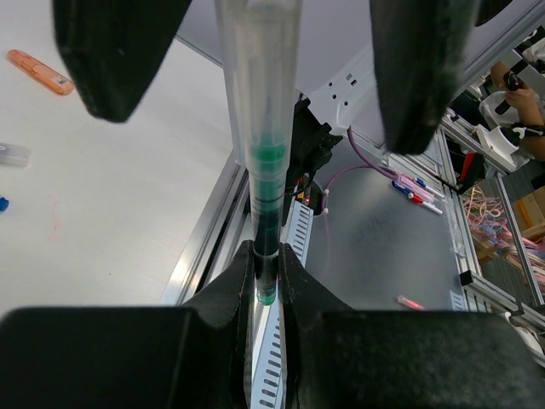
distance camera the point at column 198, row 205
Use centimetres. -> 46.9
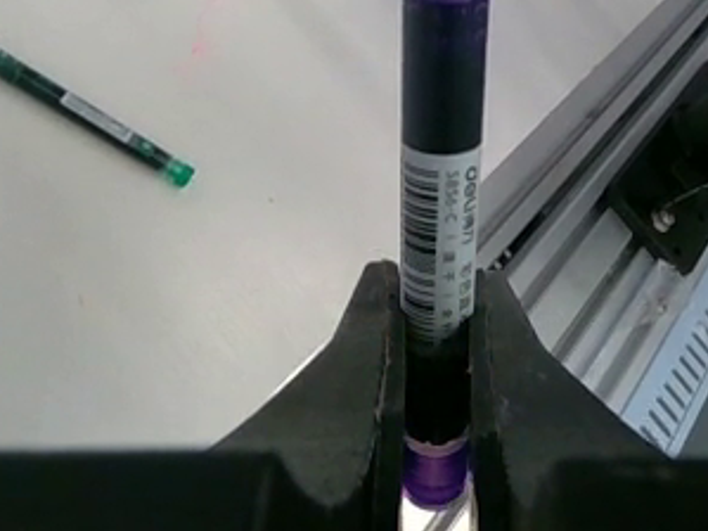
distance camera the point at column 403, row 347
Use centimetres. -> 10.5
